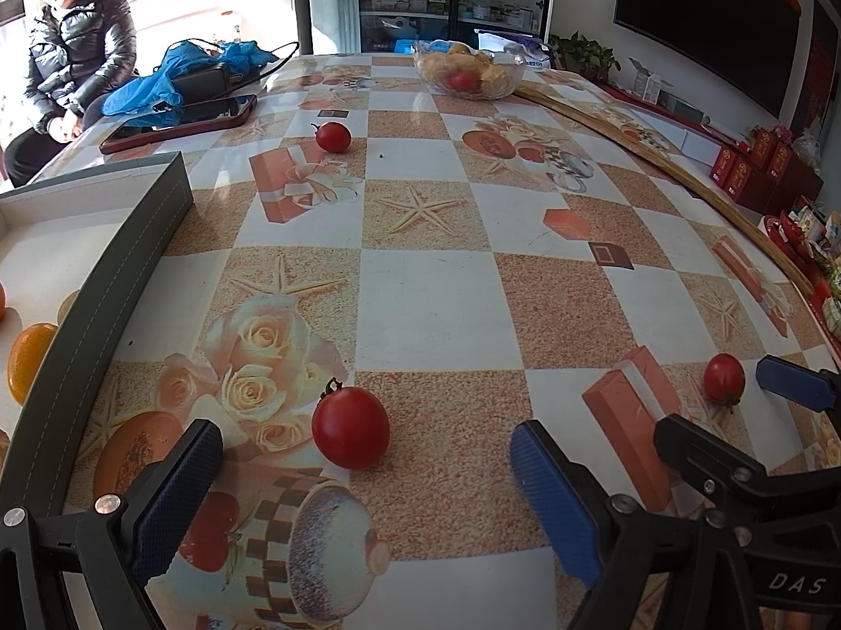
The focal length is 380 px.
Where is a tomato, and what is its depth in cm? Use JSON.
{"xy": [348, 419], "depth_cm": 10.1}
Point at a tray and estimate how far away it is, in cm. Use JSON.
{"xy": [96, 230], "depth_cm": 19.1}
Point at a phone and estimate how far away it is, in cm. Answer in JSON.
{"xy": [222, 114], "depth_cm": 29.6}
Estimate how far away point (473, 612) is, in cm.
8.0
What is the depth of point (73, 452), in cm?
10.5
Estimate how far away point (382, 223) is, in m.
0.187
